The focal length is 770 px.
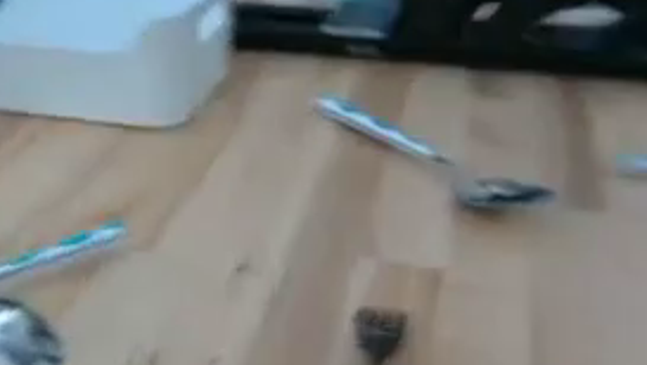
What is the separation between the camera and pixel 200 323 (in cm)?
36.1

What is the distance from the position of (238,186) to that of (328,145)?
82mm

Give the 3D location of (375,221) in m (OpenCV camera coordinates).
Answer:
(0.028, 0.023, 0.451)

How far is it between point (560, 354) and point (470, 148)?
20.7 centimetres

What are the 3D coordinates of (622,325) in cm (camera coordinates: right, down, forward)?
(13.9, 6.9, 37.9)

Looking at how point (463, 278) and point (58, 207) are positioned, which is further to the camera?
point (58, 207)

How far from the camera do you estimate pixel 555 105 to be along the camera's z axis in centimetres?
60.7

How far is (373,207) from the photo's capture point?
467 millimetres

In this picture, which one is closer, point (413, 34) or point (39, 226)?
point (39, 226)

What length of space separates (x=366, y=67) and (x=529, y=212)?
0.781ft

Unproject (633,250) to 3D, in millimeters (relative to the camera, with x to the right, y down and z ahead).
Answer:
(164, 38, 438)

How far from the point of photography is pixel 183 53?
537mm

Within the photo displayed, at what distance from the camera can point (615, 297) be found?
0.400 meters

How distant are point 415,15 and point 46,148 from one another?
32.1 cm

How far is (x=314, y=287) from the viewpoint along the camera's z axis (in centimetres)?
39.2

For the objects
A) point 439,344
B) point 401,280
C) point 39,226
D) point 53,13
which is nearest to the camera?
point 439,344

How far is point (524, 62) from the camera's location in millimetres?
666

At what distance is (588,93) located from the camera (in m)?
0.627

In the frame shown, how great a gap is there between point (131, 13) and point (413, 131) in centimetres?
24.5

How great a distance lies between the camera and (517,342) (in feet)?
1.193

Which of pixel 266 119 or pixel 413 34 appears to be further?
pixel 413 34

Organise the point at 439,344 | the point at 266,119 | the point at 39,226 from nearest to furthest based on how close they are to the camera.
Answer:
the point at 439,344, the point at 39,226, the point at 266,119

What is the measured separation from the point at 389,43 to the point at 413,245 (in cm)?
28.3
